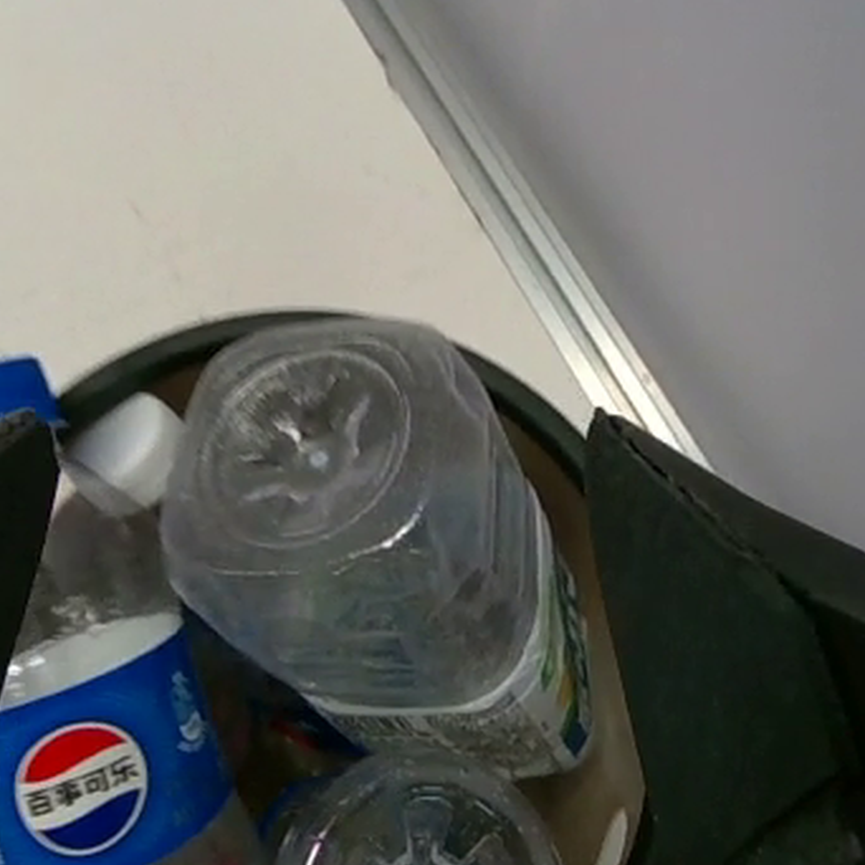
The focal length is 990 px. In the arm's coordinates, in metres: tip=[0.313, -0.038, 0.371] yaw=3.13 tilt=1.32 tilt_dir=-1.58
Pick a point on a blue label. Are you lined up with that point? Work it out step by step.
Blue label: pixel (102, 777)
Spot straight below the gripper: (364, 676)
Error right in the picture ≈ -0.048 m
Error up in the picture ≈ -0.048 m
Picture right, in the arm's axes = (cos(yaw), sin(yaw)) = (cos(3.13), sin(3.13)) = (-1.000, 0.012)
Picture up, in the arm's axes = (-sin(yaw), cos(yaw)) = (-0.012, -1.000)
Move = error right × picture right + error up × picture up = -0.048 × (-1.000, 0.012) + (-0.048) × (-0.012, -1.000) = (0.049, 0.047) m
New position = tip + move = (0.313, -0.038) + (0.049, 0.047) = (0.362, 0.009) m
Length of the move = √(0.049² + 0.047²) = 0.068 m
Lined up (within 0.02 m)? 0.068 ≥ 0.02, so no
